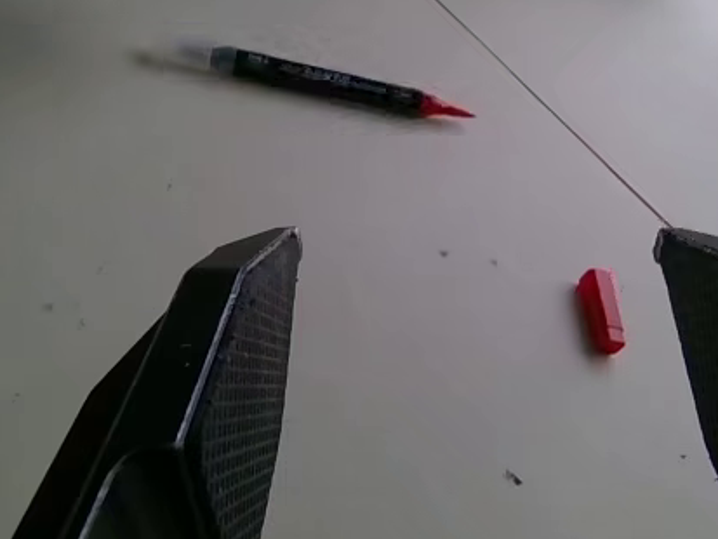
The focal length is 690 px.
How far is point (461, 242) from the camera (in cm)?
23.2
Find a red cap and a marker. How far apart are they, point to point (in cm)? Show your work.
Red cap: pixel (597, 289), depth ≈ 23.0 cm
Marker: pixel (275, 72), depth ≈ 25.3 cm
Difference across the image ≈ 13.6 cm
Depth difference = 25.3 - 23.0 = 2.3 cm
Straight-line distance = √(difference across the image² + depth difference²) = √(13.6² + 2.3²) = 13.8 cm
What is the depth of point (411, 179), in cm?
24.5
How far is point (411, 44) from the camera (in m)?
0.31
